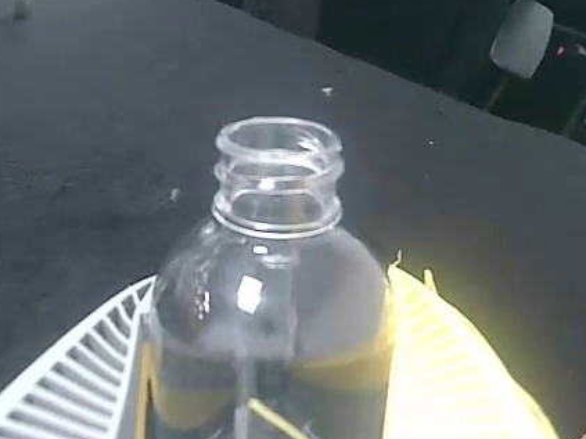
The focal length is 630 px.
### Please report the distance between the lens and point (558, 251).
Around 34.0 cm.

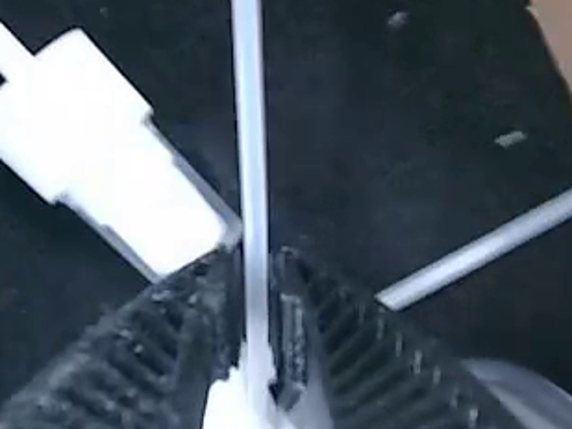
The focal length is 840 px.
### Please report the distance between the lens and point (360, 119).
Around 14.5 cm.

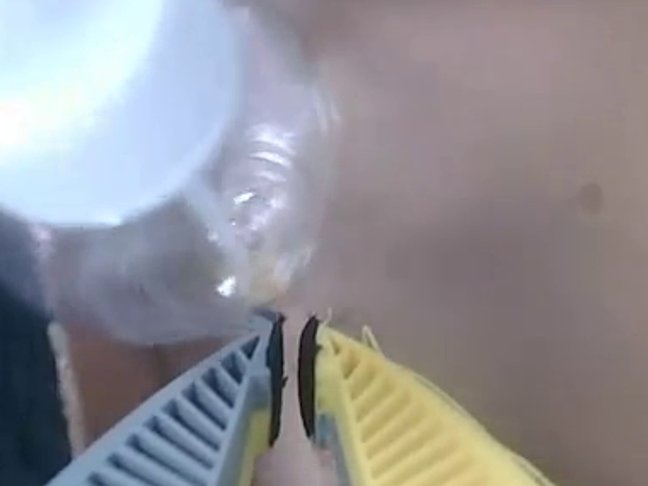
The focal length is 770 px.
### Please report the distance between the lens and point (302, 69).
Around 18.2 cm.

